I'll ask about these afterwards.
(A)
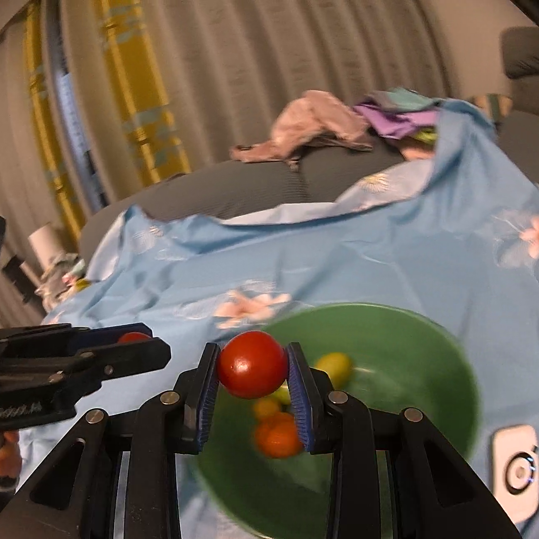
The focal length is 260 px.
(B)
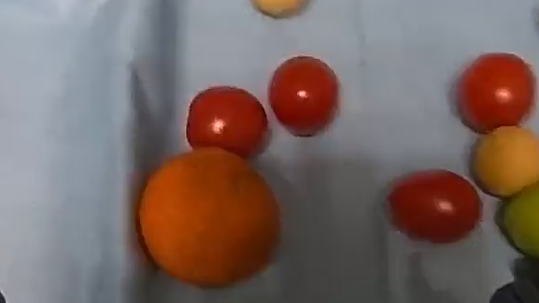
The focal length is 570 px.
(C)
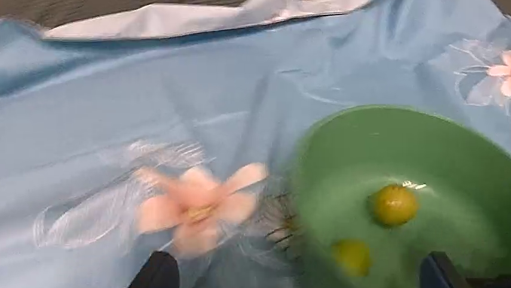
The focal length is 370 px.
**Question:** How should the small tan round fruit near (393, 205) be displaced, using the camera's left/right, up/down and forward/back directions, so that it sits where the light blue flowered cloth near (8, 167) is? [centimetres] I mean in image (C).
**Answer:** left: 35.3 / up: 2.9 / back: 2.0

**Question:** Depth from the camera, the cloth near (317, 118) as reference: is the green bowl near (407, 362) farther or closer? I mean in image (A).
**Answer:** closer

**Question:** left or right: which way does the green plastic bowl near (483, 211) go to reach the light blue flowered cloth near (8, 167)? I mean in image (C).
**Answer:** left

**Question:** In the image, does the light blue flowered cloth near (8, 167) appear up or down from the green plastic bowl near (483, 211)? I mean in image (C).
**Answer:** up

